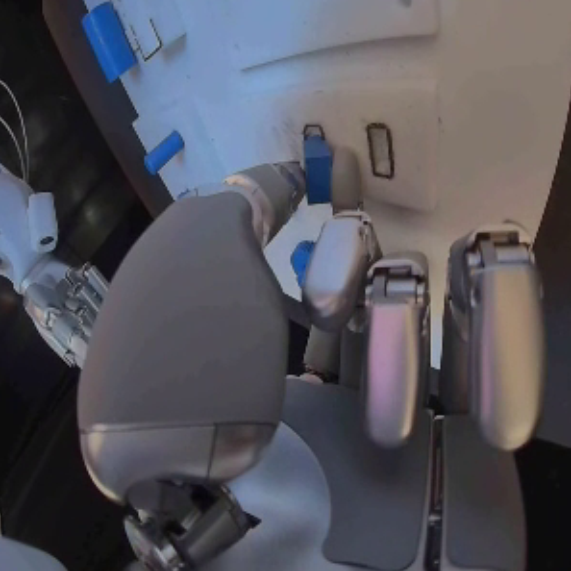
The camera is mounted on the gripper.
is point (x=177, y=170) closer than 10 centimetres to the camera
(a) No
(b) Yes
a
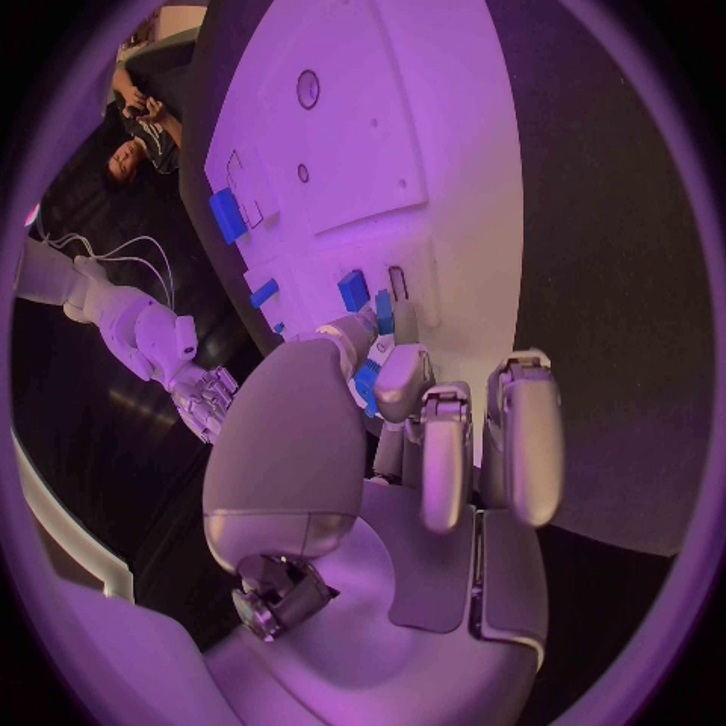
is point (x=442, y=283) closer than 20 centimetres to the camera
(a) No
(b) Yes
b
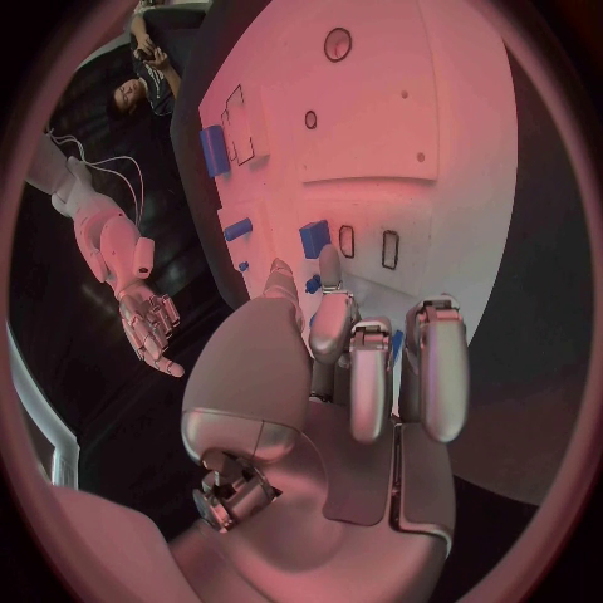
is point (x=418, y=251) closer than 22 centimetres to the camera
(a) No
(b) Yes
b
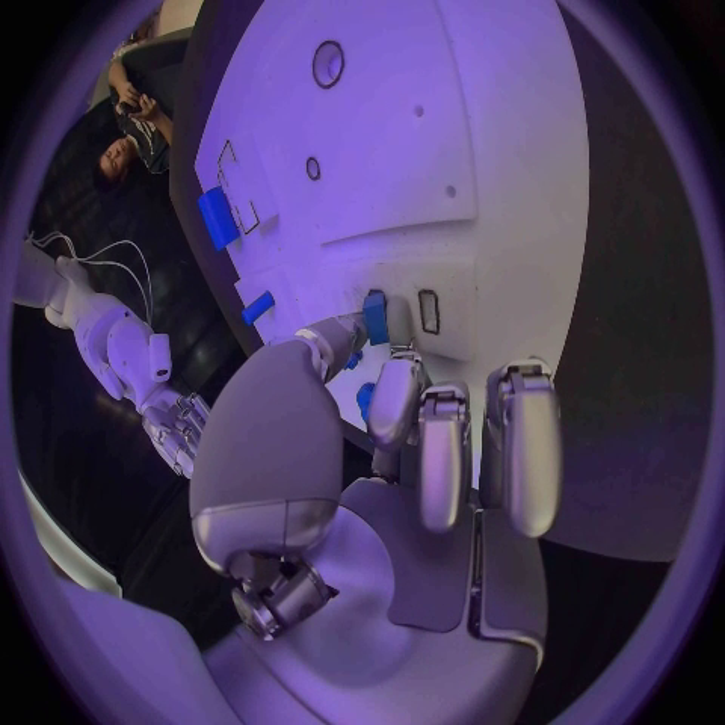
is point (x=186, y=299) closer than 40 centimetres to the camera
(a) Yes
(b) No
b
